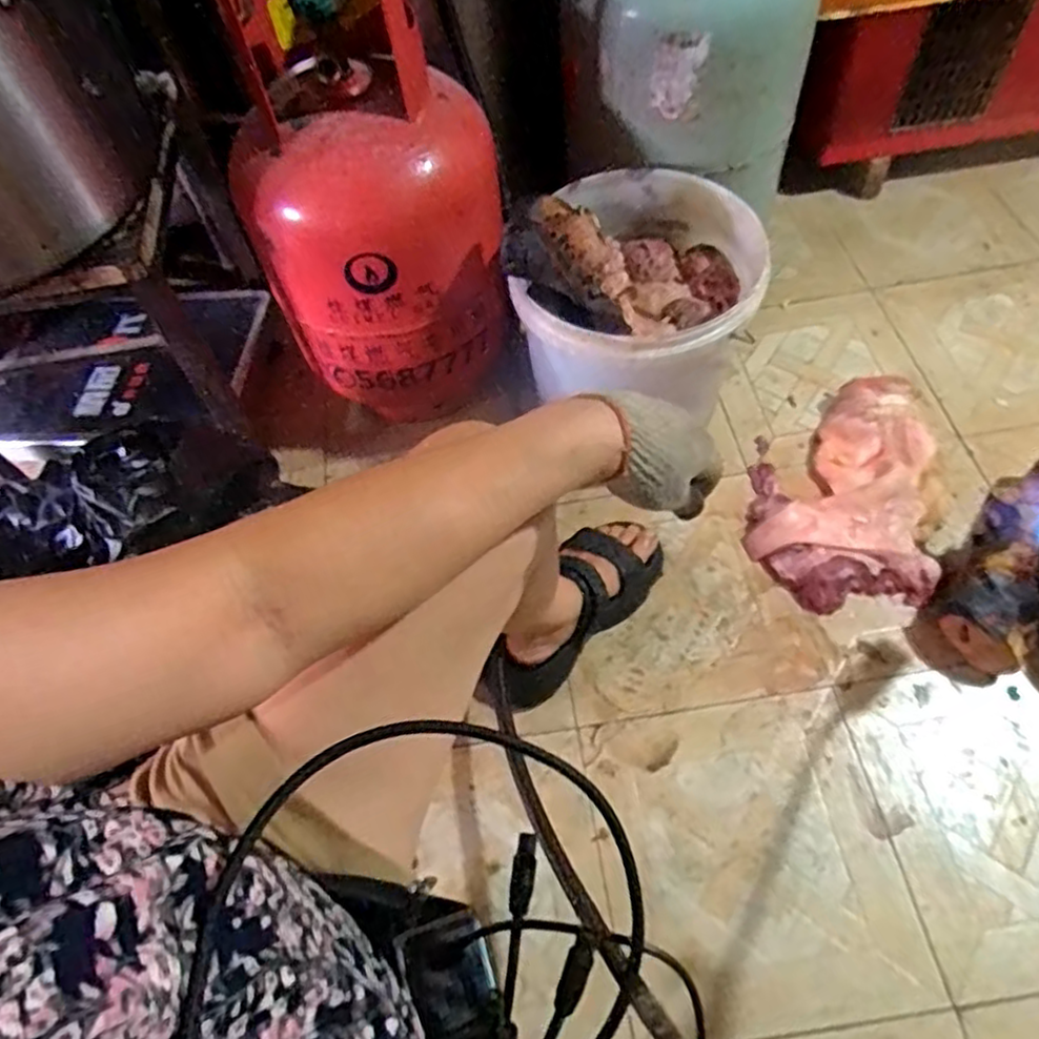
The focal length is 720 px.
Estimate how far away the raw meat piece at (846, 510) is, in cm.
97.5
